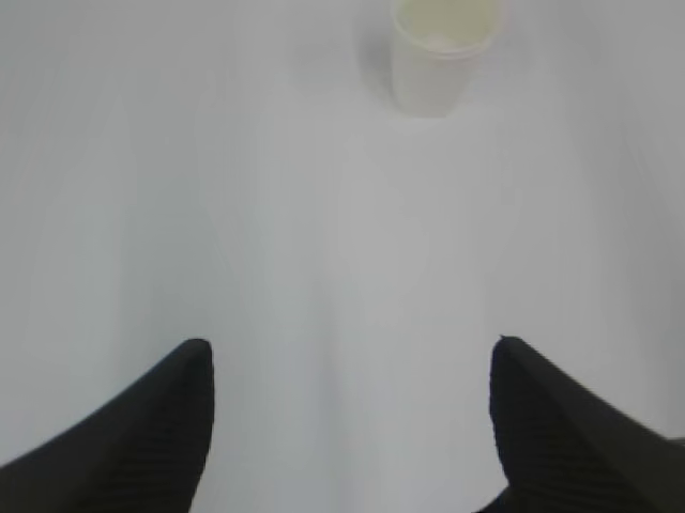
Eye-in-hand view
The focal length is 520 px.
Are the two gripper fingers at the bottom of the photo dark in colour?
Yes, both gripper fingers are black.

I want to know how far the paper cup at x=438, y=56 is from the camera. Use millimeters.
approximately 329 millimetres

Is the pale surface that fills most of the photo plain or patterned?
Plain, with no pattern

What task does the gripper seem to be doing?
Reaching for a white cup

